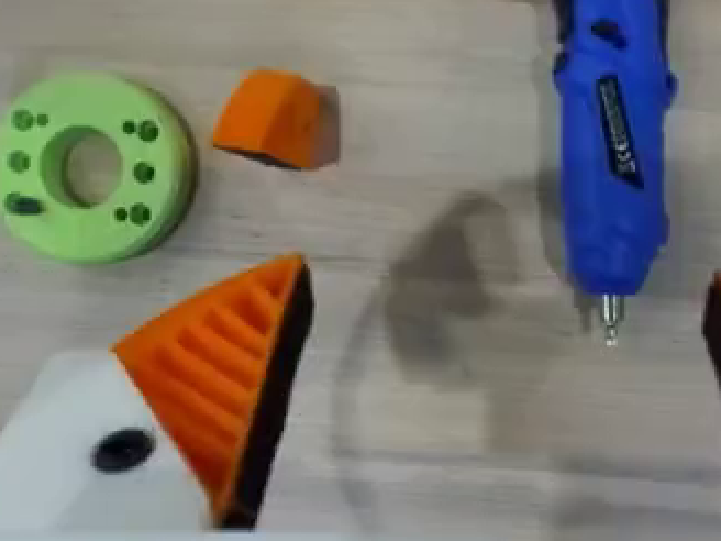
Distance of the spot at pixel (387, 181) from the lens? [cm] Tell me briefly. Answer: Close to 39.0 cm.
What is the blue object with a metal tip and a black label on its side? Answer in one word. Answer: Screwdriver
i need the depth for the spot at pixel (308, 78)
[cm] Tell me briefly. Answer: 39.4 cm, roughly.
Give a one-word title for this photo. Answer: Workbench
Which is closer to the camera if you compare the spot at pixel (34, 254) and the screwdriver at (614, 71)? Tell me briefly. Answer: The screwdriver at (614, 71) is closest.
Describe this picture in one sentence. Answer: A gripper with orange, ribbed fingertips is above a pale wooden surface holding a green ring-shaped part, a small orange piece and a blue power tool.
